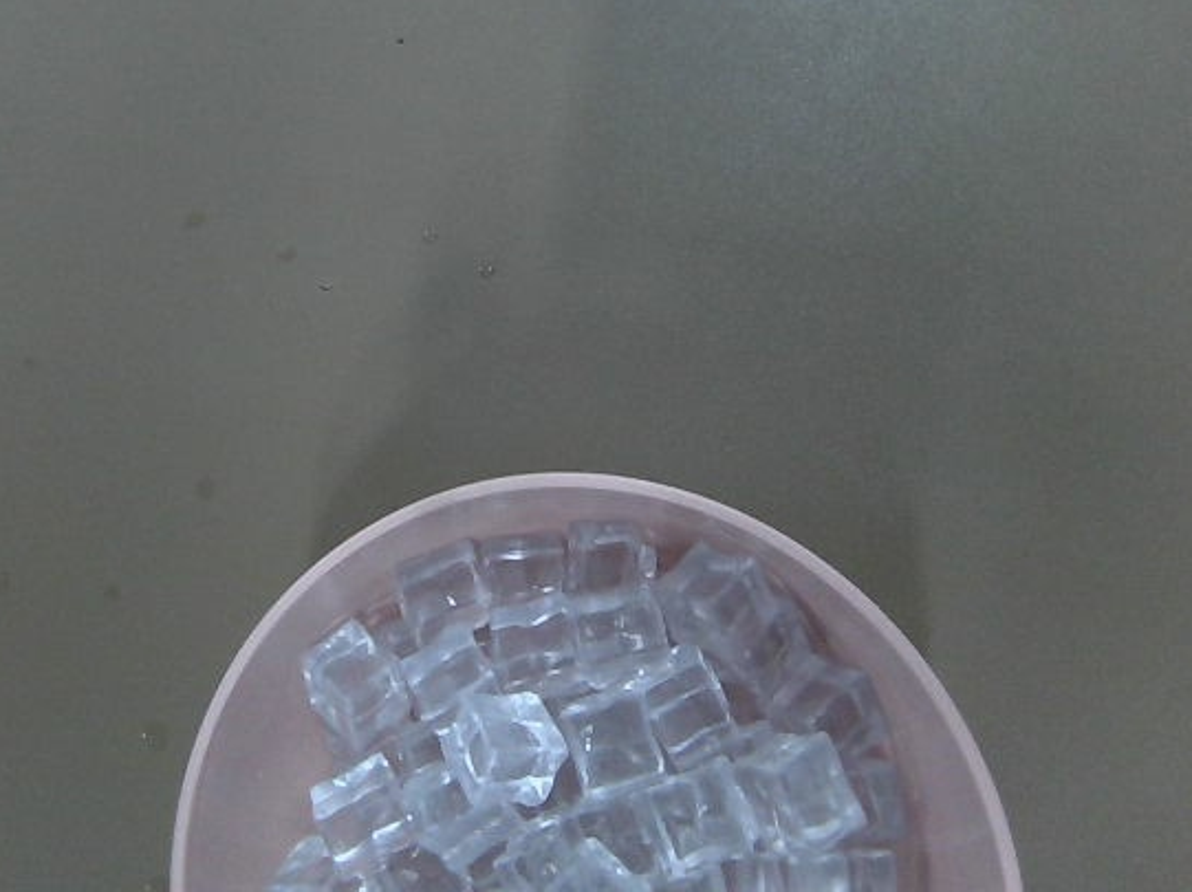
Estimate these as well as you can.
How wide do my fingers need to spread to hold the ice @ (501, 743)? around 3.3 centimeters
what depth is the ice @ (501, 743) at around 27.2 centimeters
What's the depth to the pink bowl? around 28.4 centimeters
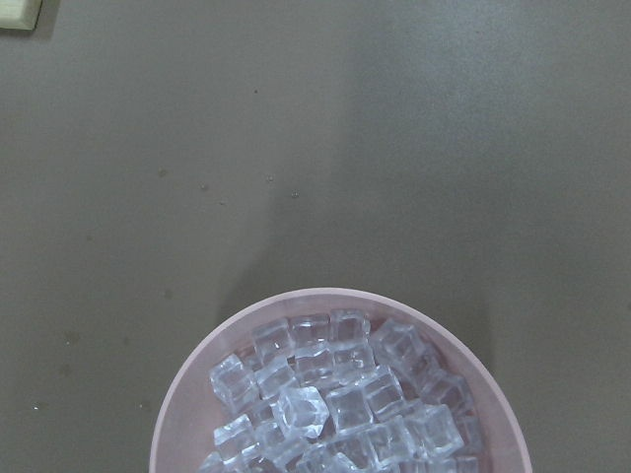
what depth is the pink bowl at around 28.1 centimeters
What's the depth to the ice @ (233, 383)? around 28.3 centimeters
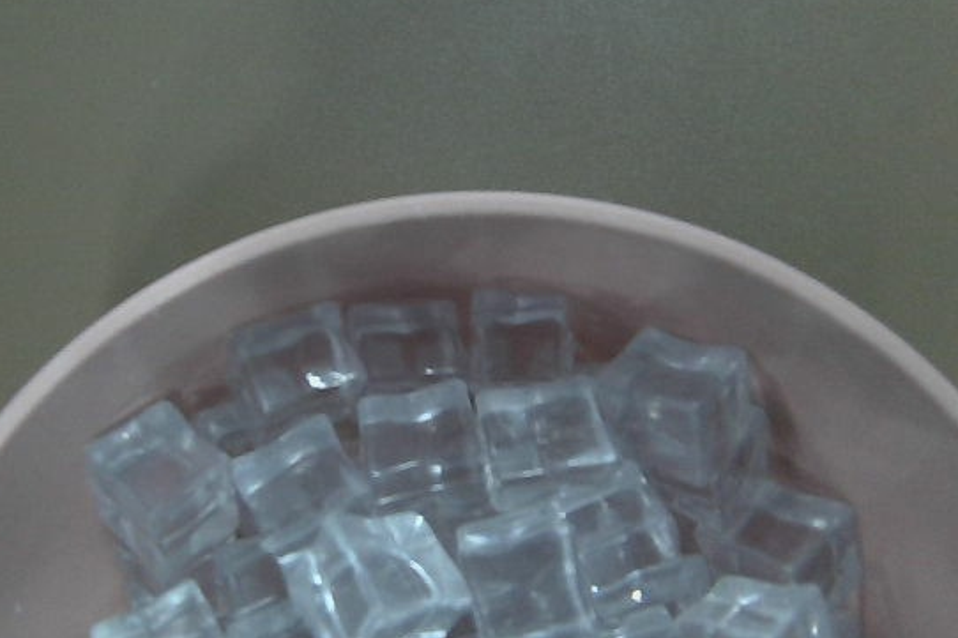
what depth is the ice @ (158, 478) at around 16.2 centimeters
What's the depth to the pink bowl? around 15.6 centimeters
